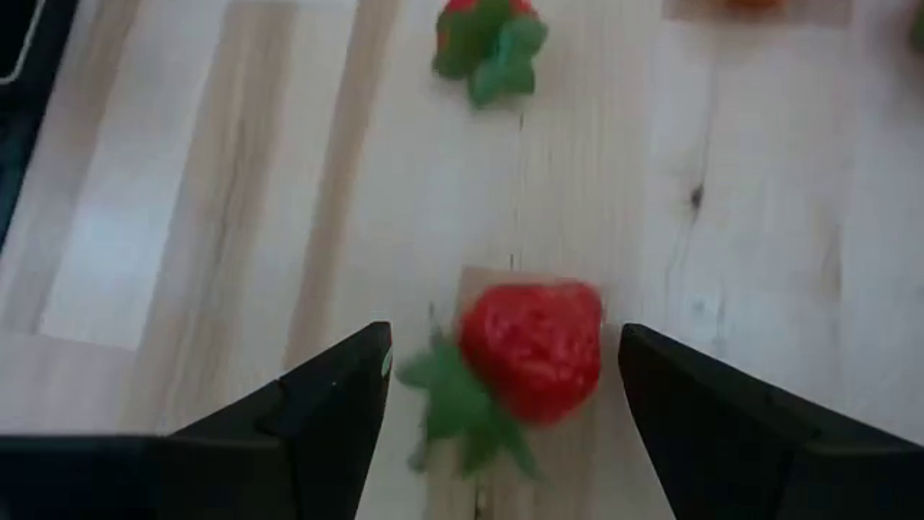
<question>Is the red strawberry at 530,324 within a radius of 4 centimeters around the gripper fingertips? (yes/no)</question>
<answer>Yes</answer>
